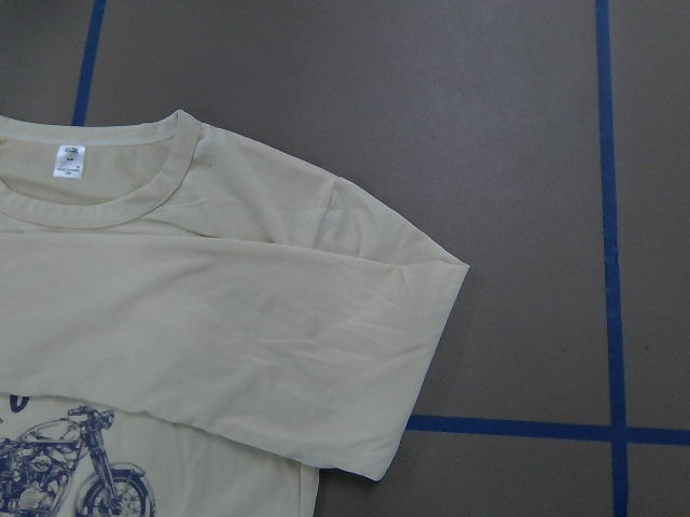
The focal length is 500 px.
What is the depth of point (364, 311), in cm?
33.8
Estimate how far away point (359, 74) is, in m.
0.38
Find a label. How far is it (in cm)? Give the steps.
Location: (70, 155)
Endpoints: (67, 177), (71, 146)
Size in pixels = √((71 − 67)² + (177 − 146)²) = 31 px
Real size ≈ 2.4 cm
Distance from the camera = focal length × real size ÷ size in pixels = 500 × 2.4 ÷ 31 = 38.7 cm
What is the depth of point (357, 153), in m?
0.37
